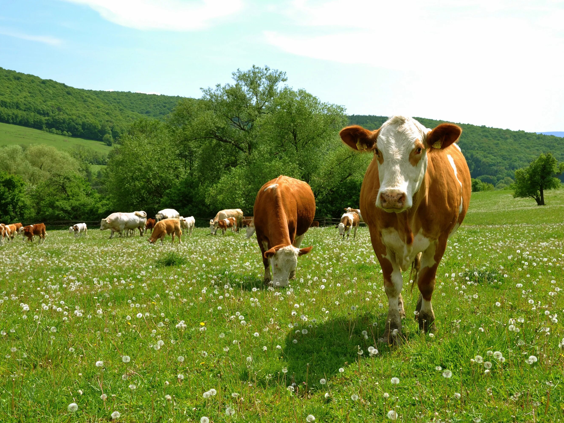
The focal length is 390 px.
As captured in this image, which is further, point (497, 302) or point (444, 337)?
point (497, 302)

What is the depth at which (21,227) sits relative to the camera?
3606 centimetres

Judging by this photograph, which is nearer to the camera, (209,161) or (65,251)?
(65,251)

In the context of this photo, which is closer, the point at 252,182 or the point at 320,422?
the point at 320,422

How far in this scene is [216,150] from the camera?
55154mm

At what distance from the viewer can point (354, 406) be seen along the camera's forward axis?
3.63 meters

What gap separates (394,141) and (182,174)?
60188 millimetres

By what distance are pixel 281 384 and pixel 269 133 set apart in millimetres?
44150

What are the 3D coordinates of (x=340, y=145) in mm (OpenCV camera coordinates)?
(7208, -8174, 47938)

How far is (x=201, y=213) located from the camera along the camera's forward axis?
56.7 m

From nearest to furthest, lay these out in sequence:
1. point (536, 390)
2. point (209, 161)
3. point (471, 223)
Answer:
point (536, 390) → point (471, 223) → point (209, 161)

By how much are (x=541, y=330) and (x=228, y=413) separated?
12.4ft

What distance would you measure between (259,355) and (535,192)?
71.1 m

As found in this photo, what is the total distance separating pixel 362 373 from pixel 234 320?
263 centimetres

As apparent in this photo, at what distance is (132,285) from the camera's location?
9054mm

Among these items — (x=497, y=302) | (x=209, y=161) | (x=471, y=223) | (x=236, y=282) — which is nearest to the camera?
(x=497, y=302)

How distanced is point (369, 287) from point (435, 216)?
3.23 metres

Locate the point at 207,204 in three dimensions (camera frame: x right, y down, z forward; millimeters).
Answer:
(-9376, -945, 49379)

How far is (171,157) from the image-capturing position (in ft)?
204

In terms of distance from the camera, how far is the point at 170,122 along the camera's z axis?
69.9 metres

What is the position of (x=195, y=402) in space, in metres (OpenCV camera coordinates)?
(-0.86, 1.90, 3.92)

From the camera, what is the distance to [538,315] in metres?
5.32

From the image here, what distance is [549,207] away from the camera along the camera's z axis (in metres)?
48.4
